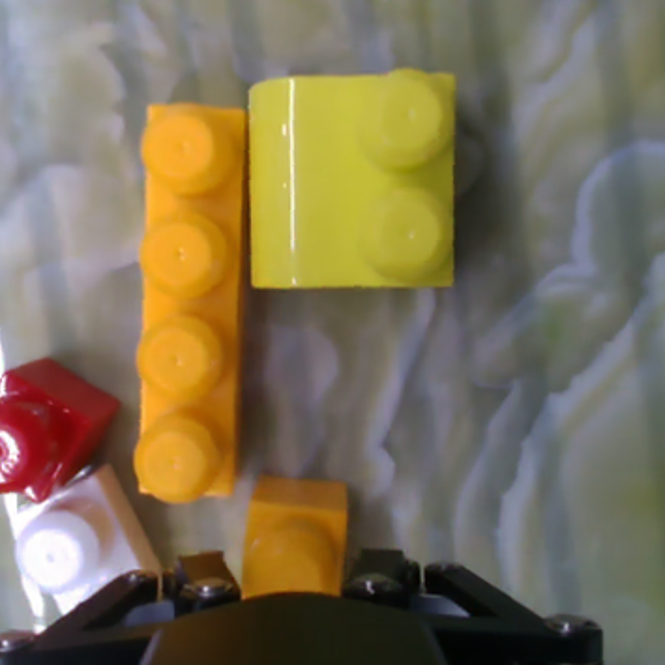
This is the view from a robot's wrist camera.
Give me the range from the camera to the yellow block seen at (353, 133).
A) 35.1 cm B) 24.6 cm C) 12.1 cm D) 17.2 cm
B) 24.6 cm
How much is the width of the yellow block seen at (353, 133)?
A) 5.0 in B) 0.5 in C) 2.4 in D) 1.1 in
C) 2.4 in
